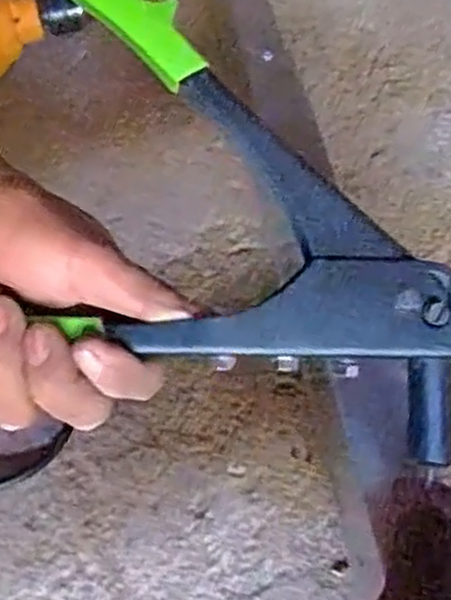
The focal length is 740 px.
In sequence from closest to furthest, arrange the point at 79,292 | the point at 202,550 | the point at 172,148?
1. the point at 79,292
2. the point at 202,550
3. the point at 172,148

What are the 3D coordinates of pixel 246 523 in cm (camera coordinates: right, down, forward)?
(1.1, 11.8, 42.2)

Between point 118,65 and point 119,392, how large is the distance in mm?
428

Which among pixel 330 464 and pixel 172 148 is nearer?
pixel 330 464

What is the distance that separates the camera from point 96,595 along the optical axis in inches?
16.10

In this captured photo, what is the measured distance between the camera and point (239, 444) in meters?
0.448

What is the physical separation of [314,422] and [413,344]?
16.1 cm

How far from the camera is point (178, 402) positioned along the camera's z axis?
18.27 inches

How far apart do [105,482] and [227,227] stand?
195mm

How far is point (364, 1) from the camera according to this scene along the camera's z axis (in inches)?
26.13

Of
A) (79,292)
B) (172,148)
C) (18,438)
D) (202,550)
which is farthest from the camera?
(172,148)

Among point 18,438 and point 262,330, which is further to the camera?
point 18,438

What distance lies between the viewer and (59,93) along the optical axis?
2.167 feet

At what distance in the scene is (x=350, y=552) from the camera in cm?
40.6

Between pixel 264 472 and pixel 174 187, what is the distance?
233 mm

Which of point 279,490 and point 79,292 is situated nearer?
point 79,292

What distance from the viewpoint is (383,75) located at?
604 mm

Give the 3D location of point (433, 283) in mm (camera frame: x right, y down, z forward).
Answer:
(82, -7, 297)

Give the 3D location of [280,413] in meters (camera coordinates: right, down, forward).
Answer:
(0.033, 0.065, 0.454)

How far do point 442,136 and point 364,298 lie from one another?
31.7 cm

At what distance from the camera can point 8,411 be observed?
29.0 centimetres

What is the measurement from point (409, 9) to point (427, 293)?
445 mm

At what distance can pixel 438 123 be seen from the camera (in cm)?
57.5
